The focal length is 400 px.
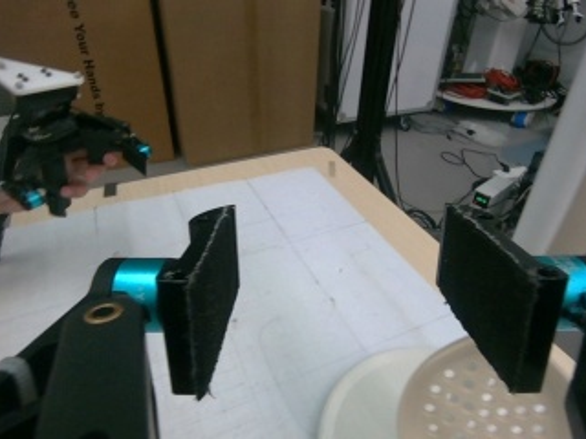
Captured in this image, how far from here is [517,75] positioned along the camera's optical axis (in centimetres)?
286.7

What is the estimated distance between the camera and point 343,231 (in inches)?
23.64

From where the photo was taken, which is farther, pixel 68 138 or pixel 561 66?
pixel 561 66

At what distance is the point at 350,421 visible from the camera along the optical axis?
35.0 cm

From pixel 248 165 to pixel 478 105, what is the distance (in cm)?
240.1

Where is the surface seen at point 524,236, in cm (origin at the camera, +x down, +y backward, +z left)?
(0.9, -19.9, -11.7)

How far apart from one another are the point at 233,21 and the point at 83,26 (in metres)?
0.650

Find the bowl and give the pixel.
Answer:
(462,405)

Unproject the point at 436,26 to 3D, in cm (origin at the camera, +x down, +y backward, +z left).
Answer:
(-123.7, -251.9, -92.1)

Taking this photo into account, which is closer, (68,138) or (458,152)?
(68,138)

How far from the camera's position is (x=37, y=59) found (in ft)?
5.586

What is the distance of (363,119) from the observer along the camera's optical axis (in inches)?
61.29

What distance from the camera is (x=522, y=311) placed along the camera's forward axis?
69 mm

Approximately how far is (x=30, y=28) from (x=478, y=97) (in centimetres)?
262.3

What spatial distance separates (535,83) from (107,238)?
3197mm

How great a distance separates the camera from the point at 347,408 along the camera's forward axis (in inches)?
14.13

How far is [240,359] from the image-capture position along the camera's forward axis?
16.36 inches
